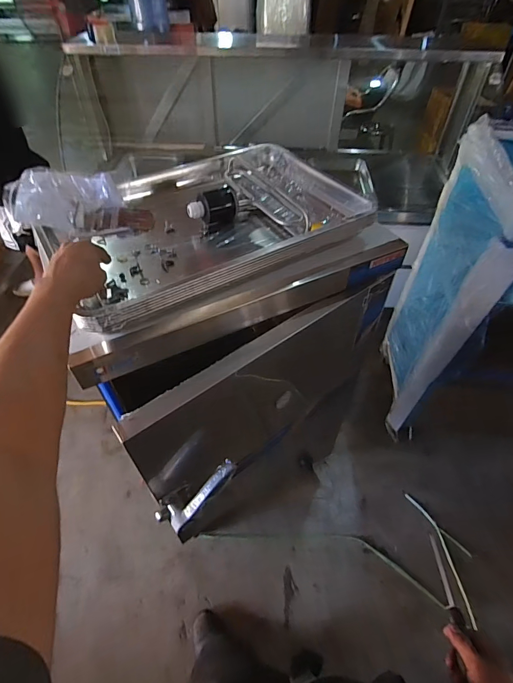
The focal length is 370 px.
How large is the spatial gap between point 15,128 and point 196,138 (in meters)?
0.837

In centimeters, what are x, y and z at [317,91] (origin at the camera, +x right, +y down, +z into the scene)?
(30.7, -125.8, 186.4)

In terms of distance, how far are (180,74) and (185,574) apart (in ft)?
7.149

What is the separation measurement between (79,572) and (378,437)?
53.74 inches

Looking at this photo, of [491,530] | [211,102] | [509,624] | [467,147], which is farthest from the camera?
[211,102]

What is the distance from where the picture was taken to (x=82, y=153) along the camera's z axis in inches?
70.47

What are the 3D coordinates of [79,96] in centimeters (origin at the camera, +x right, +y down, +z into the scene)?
(-81.8, -113.7, 171.6)

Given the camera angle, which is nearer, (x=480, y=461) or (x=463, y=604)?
(x=463, y=604)

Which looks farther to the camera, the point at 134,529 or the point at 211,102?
the point at 211,102

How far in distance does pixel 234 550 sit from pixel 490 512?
1155mm

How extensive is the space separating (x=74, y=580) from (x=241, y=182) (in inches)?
59.40

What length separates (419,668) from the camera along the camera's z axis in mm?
1201

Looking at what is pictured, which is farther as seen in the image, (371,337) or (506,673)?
(371,337)

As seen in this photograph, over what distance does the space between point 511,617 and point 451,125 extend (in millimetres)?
2097

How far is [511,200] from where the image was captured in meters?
0.914

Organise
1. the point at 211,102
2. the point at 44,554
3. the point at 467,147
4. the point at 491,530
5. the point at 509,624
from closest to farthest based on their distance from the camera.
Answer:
the point at 44,554 → the point at 467,147 → the point at 509,624 → the point at 491,530 → the point at 211,102

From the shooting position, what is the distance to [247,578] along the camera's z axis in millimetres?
1353

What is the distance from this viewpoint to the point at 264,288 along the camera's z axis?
2.325 ft

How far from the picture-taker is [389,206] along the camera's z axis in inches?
74.03

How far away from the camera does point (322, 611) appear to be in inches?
51.18

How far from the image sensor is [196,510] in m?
0.732

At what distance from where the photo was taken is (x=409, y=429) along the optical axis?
65.98 inches

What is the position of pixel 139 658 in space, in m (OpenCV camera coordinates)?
(-0.379, 1.024, 1.197)
